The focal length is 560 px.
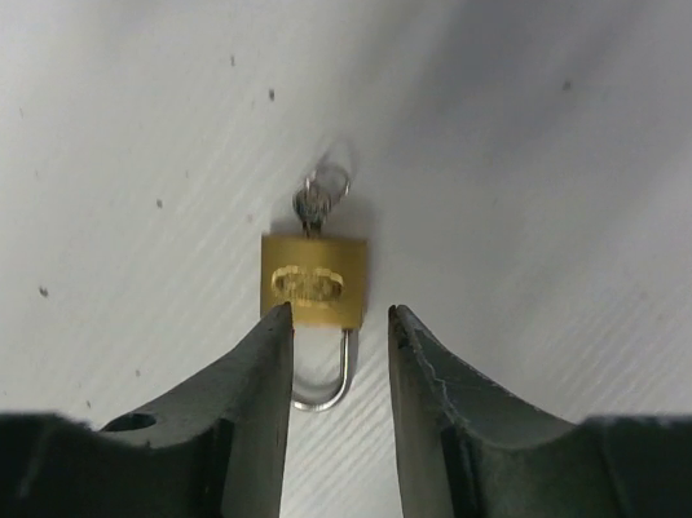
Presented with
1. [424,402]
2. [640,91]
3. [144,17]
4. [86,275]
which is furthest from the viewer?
[86,275]

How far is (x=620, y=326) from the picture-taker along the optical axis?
0.188 m

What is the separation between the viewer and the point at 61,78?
20.8 cm

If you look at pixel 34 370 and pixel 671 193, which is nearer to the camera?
pixel 671 193

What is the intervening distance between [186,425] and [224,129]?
0.146 m

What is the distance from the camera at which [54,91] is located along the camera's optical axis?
0.685 ft

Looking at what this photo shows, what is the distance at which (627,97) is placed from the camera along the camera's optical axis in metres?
0.175

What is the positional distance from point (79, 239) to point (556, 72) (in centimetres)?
18.4

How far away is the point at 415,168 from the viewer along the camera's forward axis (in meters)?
0.191

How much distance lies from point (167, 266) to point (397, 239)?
0.290 ft

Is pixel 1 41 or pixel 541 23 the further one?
pixel 1 41

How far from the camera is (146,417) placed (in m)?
0.077

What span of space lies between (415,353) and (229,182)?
0.120 m

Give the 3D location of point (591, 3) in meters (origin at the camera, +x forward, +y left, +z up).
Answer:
(0.172, -0.077, 0.080)

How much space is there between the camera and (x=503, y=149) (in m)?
0.184

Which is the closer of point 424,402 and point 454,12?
point 424,402

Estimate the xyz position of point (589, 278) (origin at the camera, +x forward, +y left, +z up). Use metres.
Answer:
(0.187, -0.081, -0.006)

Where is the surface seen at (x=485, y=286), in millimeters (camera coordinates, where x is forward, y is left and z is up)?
(193, -48, -9)

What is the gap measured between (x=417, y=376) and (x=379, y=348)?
0.356 feet

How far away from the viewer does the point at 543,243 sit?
187 mm

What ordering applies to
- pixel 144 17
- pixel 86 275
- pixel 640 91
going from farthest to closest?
pixel 86 275
pixel 144 17
pixel 640 91

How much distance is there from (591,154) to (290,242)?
0.103 metres

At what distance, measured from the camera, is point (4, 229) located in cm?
22.3
